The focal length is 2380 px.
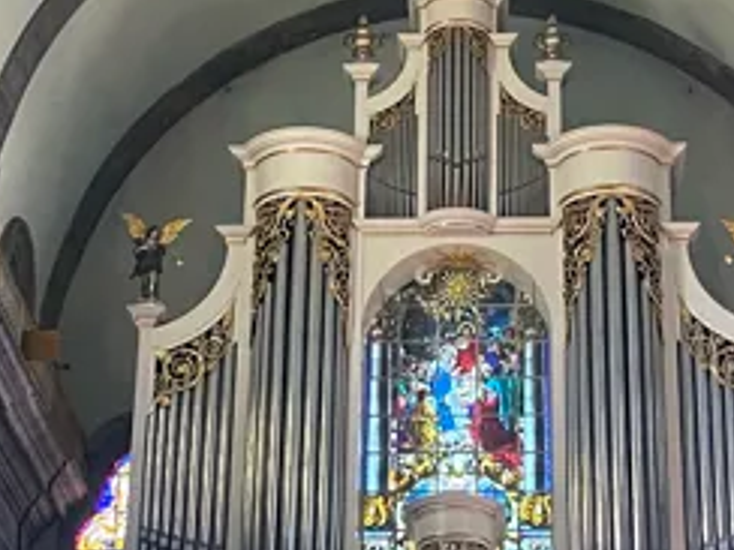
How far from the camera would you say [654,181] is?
21.6 m

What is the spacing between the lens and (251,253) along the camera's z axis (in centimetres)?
2156

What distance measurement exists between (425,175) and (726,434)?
382cm

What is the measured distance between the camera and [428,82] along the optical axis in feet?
73.7

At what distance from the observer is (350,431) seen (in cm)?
2049

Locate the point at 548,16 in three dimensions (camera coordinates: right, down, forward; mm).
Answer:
(1988, -2825, 25946)

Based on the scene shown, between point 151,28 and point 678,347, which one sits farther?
point 151,28

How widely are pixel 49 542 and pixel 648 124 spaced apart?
777 cm

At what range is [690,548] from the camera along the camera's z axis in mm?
19498

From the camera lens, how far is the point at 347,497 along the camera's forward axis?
20082 millimetres

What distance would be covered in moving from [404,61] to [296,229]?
2.61 meters

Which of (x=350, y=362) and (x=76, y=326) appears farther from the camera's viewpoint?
(x=76, y=326)

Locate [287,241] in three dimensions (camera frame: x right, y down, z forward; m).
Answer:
(-0.72, -0.30, 21.54)

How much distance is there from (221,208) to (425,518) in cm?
801

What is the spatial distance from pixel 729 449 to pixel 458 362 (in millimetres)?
3018

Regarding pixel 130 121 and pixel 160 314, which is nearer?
pixel 160 314

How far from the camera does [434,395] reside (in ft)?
72.2

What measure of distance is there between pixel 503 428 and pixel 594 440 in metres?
1.93

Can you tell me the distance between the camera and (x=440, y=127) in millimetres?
22246

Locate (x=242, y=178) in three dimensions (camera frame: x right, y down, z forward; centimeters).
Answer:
(-135, -104, 2584)

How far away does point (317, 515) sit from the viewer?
19857 millimetres
